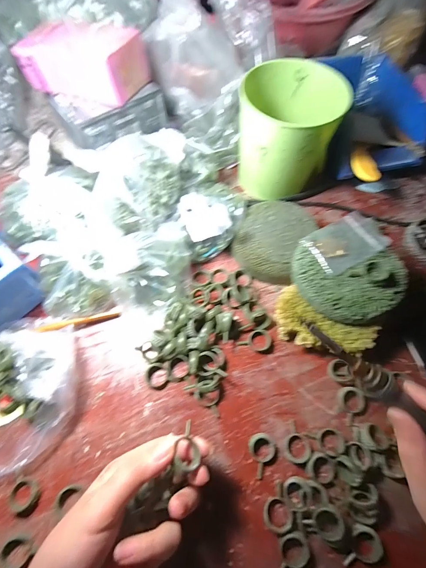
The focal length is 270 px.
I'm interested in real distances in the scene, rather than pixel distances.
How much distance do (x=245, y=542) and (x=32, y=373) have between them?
0.235 meters

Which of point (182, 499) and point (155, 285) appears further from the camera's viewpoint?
point (155, 285)

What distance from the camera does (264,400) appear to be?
0.269m

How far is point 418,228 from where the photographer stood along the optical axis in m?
0.339

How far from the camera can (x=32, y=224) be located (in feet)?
0.997

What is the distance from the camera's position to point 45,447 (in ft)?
0.799

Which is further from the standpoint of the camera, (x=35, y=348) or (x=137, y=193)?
(x=137, y=193)

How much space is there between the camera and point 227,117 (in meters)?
0.360

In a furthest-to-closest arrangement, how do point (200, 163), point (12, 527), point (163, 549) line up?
point (200, 163)
point (12, 527)
point (163, 549)

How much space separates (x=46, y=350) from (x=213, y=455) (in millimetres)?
184

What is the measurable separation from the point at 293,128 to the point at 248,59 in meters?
0.133

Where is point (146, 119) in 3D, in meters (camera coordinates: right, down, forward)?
(-0.087, -0.214, 0.349)

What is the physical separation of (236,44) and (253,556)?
541mm

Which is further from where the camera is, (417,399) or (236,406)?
(236,406)

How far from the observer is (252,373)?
11.01 inches

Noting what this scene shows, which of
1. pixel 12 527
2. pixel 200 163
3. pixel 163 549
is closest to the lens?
pixel 163 549

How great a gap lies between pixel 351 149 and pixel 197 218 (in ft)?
0.733

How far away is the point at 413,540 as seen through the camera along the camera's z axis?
0.742 ft

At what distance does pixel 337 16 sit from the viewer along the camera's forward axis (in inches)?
15.83

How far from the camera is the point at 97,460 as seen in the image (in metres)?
0.245

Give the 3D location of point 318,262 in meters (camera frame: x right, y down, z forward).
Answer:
(0.104, -0.021, 0.264)

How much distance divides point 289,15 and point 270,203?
31.3 centimetres

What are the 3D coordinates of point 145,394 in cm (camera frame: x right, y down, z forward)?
(-6.9, 11.3, 27.0)
